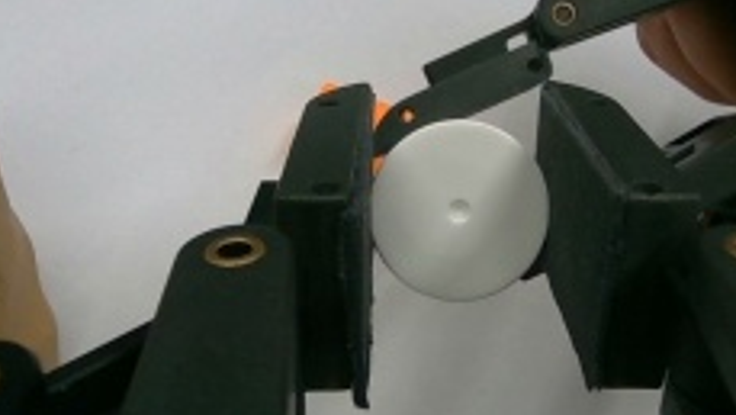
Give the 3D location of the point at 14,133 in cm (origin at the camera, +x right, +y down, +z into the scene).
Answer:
(-11.7, -2.5, 23.7)

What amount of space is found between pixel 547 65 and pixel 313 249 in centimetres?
7.9

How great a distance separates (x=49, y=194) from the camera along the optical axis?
0.736ft

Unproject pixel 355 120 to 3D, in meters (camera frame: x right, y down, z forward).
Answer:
(-0.002, -0.011, 0.091)

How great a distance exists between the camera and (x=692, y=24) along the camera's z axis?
0.17 metres

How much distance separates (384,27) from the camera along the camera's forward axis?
0.30 metres

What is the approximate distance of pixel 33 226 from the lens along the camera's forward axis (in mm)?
216

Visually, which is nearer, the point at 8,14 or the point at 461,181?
the point at 461,181

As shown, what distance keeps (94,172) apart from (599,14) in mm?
168

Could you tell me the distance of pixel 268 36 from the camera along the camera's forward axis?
0.28 m

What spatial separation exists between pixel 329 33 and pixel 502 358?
0.15 meters

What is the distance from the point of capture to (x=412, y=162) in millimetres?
86

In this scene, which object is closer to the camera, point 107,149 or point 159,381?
point 159,381

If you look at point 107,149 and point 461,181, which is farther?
point 107,149

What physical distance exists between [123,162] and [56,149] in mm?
22

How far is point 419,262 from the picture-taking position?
0.288 feet

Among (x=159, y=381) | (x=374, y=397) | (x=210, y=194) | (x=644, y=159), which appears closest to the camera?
(x=159, y=381)

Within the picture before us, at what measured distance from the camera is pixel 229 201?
0.759 feet

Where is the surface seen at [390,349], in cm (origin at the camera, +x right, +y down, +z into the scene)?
(0.7, 4.1, 20.7)

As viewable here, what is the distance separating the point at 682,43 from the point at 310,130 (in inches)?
4.92

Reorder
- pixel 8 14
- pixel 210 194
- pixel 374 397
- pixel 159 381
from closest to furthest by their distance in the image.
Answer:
pixel 159 381 → pixel 374 397 → pixel 210 194 → pixel 8 14

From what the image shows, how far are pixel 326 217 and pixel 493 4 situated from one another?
268 millimetres

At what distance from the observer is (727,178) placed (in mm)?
133
